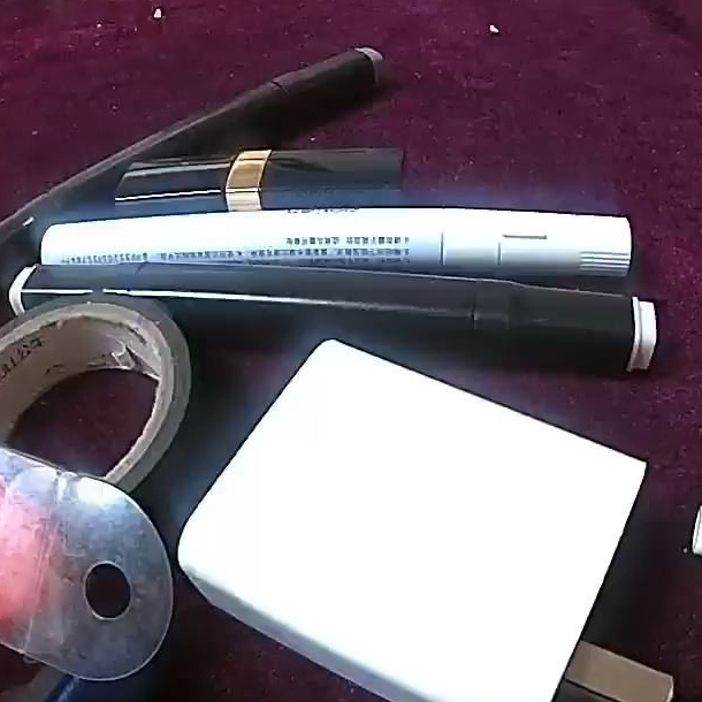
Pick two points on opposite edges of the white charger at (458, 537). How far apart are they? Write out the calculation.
Physical span ≈ 4.5 cm
Endpoints: (391, 700), (511, 411)
Span in pixels = √((511 - 391)² + (700 - 411)²) = 313 px
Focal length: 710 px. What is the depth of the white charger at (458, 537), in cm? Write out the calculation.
Distance from the camera = focal length × physical span / span in pixels = 710 × 4.5 / 313 = 10.2 cm
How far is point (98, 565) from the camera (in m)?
0.088
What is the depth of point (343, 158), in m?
0.160
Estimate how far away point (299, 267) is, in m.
0.144
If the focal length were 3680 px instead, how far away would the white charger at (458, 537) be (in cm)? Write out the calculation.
Distance from the camera = focal length × physical span / span in pixels = 3680 × 4.5 / 313 = 52.9 cm
